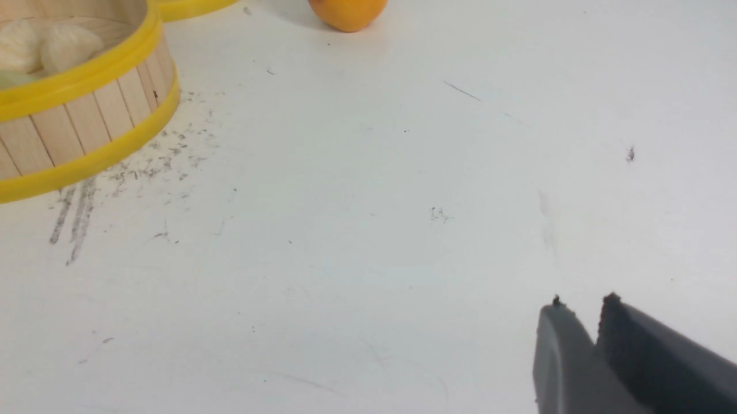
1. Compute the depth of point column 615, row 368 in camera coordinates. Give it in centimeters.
Approximately 9.6 cm
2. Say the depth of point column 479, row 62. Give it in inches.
Approximately 17.4 in
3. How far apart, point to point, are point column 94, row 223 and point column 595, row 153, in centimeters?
Approximately 31.6 cm
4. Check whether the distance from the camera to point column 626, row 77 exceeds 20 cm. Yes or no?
Yes
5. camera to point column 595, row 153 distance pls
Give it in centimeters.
Approximately 35.1 cm
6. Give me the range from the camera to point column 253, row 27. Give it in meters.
Approximately 0.496 m
